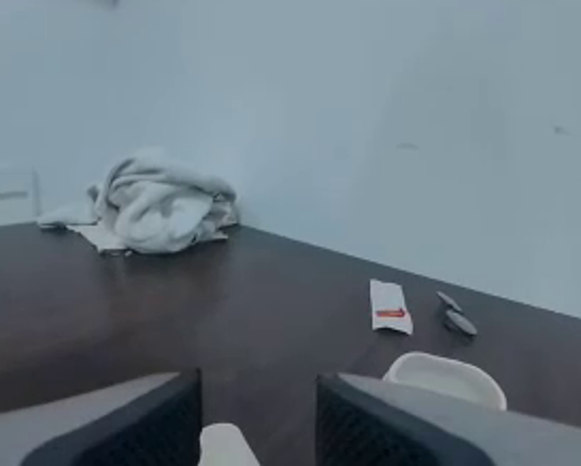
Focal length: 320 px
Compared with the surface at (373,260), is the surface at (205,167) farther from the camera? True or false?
true
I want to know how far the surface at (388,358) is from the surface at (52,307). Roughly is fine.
~447 mm
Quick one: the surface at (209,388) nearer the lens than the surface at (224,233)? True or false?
true
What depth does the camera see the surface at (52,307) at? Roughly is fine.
~370 mm
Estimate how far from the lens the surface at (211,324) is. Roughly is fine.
~408 mm
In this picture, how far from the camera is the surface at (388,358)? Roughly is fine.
~380 mm
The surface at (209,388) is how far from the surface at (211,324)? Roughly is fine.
~120 mm
